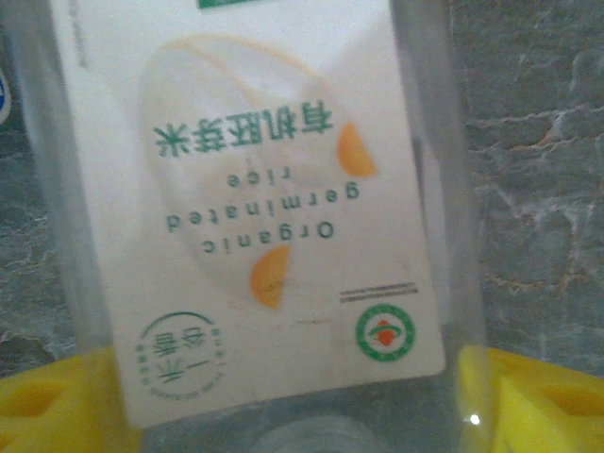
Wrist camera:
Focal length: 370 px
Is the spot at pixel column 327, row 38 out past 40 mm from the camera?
yes
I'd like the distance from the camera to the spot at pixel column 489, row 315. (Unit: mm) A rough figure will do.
about 124 mm
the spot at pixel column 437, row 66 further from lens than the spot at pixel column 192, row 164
yes
